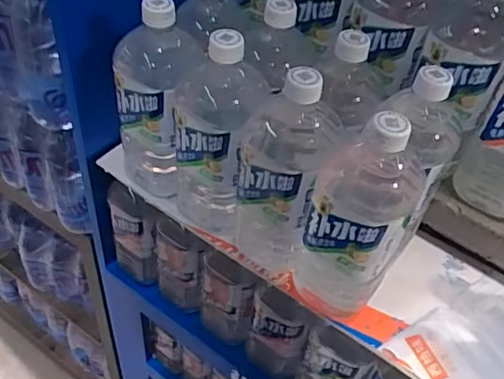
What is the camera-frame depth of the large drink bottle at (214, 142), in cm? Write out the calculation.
Opposite edges: (239, 32), (186, 217)
True size across the view ≈ 19.2 cm
Size in the image = √((239 - 186)² + (217 - 32)²) = 192 px
Focal length ≈ 530 px
Distance = focal length × true size / size in the image = 530 × 19.2 / 192 = 53.0 cm
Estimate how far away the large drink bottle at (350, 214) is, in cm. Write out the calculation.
Opposite edges: (405, 116), (311, 307)
True size across the view ≈ 19.3 cm
Size in the image = √((405 - 311)² + (307 - 116)²) = 213 px
Distance = focal length × true size / size in the image = 530 × 19.3 / 213 = 48.0 cm
